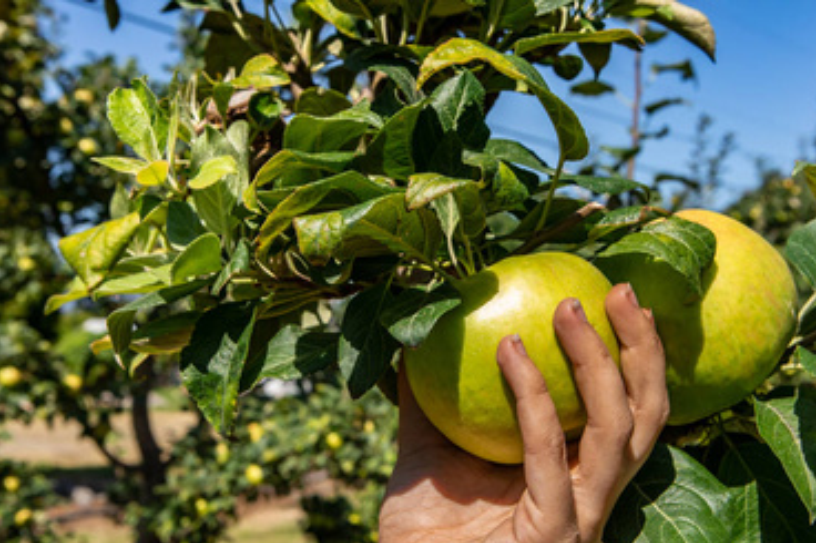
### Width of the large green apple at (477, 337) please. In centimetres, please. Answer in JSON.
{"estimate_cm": 9}

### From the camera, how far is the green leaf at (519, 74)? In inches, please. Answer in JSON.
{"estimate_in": 15}

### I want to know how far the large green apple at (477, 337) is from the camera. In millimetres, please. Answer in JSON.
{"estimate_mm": 424}

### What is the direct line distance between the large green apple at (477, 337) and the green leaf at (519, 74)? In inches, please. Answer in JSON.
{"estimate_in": 4}

